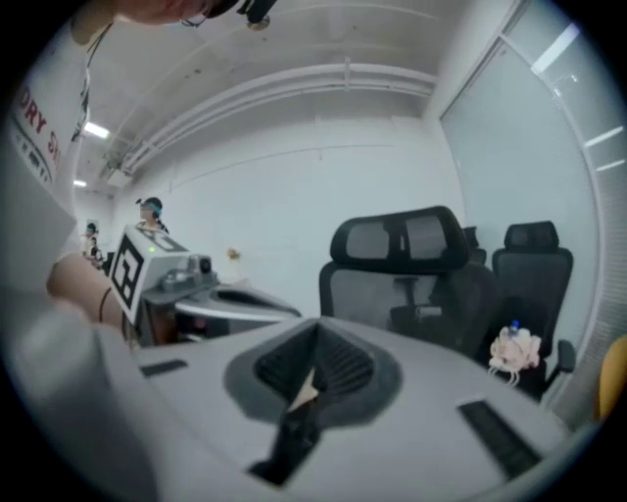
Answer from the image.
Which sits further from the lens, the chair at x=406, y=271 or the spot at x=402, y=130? spot at x=402, y=130
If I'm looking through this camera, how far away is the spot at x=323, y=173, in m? 1.42
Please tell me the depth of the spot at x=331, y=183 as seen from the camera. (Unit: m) 1.41
